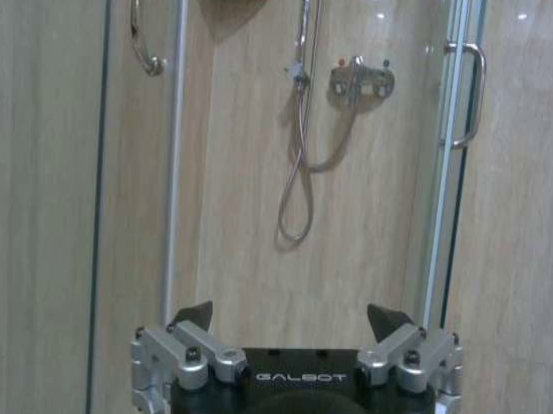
dist the shower @ (299,160) to the surface at (542,331)? No need to be exact. Answer: ~820 millimeters
Estimate how far from the lens the shower @ (299,160) is. No need to be exact. Answer: ~1155 millimeters
how far away is the surface at (3,311) from the camera in this shot
No need to be exact. Answer: ~642 millimeters
What's the range from the camera to the surface at (542,331)? No need to be exact. Answer: ~943 millimeters
From the viewpoint of this shot, is the surface at (234,96) under 800 millimeters away? Answer yes or no. Answer: No
Distance between the surface at (151,280) and the surface at (276,107) please
No need to be exact. Answer: ~618 millimeters
Calculate the distance from the surface at (3,311) to the surface at (319,52). No need to be exact. Answer: ~1017 millimeters
